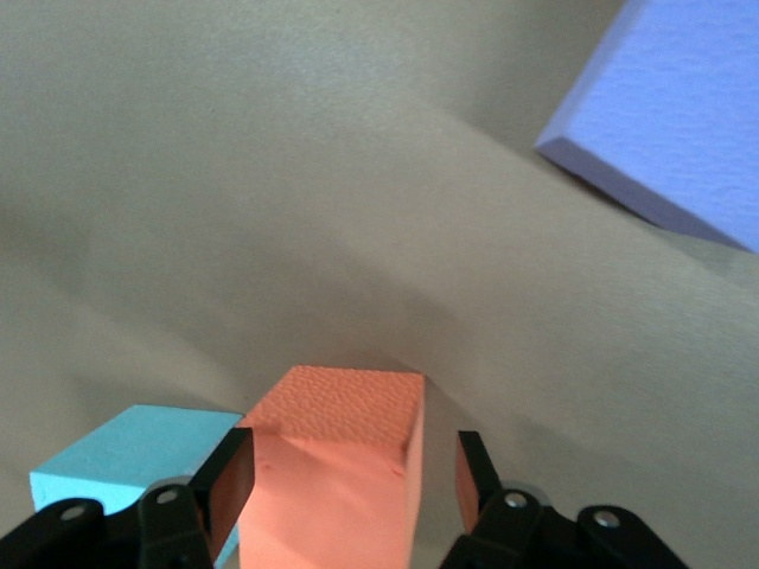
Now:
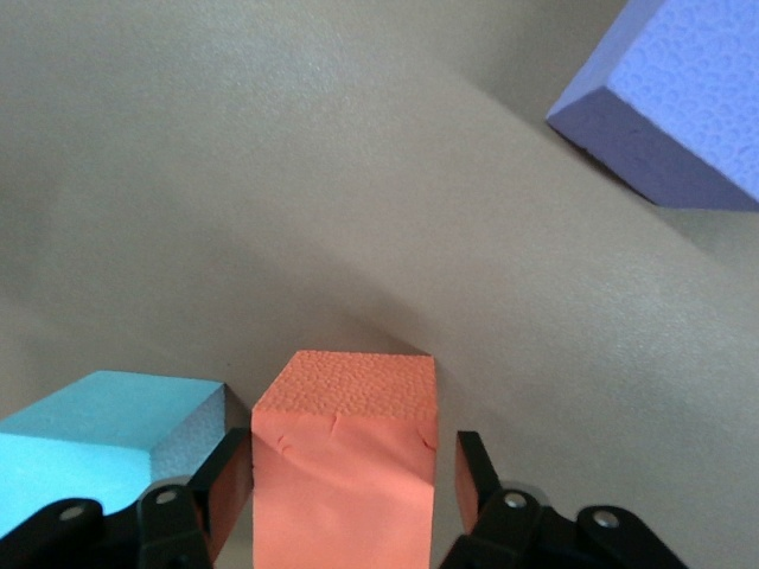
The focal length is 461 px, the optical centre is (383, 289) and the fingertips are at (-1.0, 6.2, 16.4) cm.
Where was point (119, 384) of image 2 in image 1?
[149, 419]
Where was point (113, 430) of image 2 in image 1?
[138, 469]
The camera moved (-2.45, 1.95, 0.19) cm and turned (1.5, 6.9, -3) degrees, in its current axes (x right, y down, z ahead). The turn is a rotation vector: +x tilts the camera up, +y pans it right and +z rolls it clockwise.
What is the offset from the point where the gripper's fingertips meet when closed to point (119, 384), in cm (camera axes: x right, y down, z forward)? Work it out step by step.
In image 1: (149, 419)
Lens distortion: small
Without the rotation = (149, 419) rotated by (-1.5, -6.9, 3) degrees = (64, 427)
Shift in x = 64 − 119 = -55 px
Pixels from centre = 64 − 383 = -319 px
Depth = (focal length × move right − pixels from centre × move ahead) / shift = (461 × (-2.45) − (-319) × 0.19) / (-55) = (-1129.45 − (-60.61)) / (-55) = -1068.84 / (-55) = 19.4 cm
Right of the camera ≈ -11.2 cm
Down from the camera ≈ 4.1 cm
From the fingertips = (right, down, depth) − fingertips = (-11.2, 4.1, 19.4) − (-1.0, 6.2, 16.4) = (-10.2, -2.1, 3.0) cm
Is that point where the fingertips would close? no
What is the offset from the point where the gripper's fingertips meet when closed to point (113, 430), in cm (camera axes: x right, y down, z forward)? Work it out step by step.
In image 1: (138, 469)
Lens distortion: small
Without the rotation = (138, 469) rotated by (-1.5, -6.9, 3) degrees = (48, 482)
Shift in x = 48 − 113 = -65 px
Pixels from centre = 48 − 383 = -335 px
Depth = (focal length × move right − pixels from centre × move ahead) / shift = (461 × (-2.45) − (-335) × 0.19) / (-65) = (-1129.45 − (-63.65)) / (-65) = -1065.8 / (-65) = 16.4 cm
Right of the camera = (x − centre x) × depth / focal length = (113 − 383) × 16.4 / 461 = -9.6 cm
Down from the camera = (y − centre y) × depth / focal length = (430 − 289) × 16.4 / 461 = 5.0 cm
From the fingertips = (right, down, depth) − fingertips = (-9.6, 5.0, 16.4) − (-1.0, 6.2, 16.4) = (-8.6, -1.2, 0.0) cm
Is that point where the fingertips would close? no
